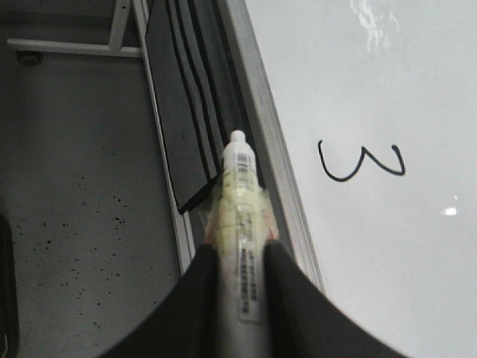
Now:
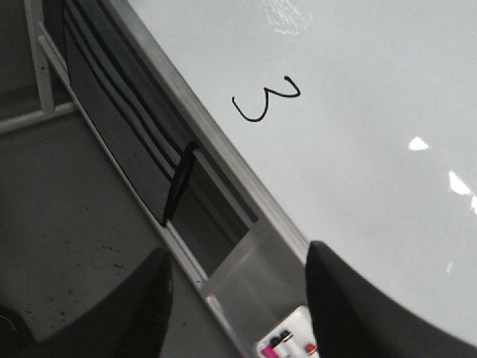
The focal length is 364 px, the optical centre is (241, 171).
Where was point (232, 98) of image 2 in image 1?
[320, 141]
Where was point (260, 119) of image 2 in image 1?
[343, 180]
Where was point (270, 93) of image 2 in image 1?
[367, 156]
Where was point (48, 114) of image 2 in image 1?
[112, 51]
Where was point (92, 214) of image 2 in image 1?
[117, 163]
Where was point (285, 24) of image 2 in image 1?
[420, 87]
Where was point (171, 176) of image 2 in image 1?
[211, 176]
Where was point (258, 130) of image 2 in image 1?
[336, 192]
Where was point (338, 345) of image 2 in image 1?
on the gripper
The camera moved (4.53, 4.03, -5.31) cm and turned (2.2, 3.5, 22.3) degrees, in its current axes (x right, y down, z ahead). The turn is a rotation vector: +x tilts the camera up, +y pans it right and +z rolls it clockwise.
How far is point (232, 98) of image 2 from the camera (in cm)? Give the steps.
In image 1: (320, 141)
Lens distortion: small
With the camera's turn undone = (320, 141) rotated by (-2.2, -3.5, -22.3) degrees = (283, 132)
Disparity in x = 283 − 232 = 51 px
Pixels from centre = 283 − 241 = 42 px
Depth = (focal length × move right − pixels from centre × move ahead) ÷ disparity = (364 × 4.53 − 42 × (-5.31)) ÷ 51 = (1648.92 − (-223.02)) ÷ 51 = 1871.94 ÷ 51 = 36.7 cm
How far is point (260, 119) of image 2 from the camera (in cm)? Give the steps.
In image 1: (343, 180)
Lens distortion: small
With the camera's turn undone = (343, 180) rotated by (-2.2, -3.5, -22.3) degrees = (318, 159)
Disparity in x = 318 − 260 = 58 px
Pixels from centre = 318 − 241 = 77 px
Depth = (focal length × move right − pixels from centre × move ahead) ÷ disparity = (364 × 4.53 − 77 × (-5.31)) ÷ 58 = (1648.92 − (-408.87)) ÷ 58 = 2057.79 ÷ 58 = 35.5 cm
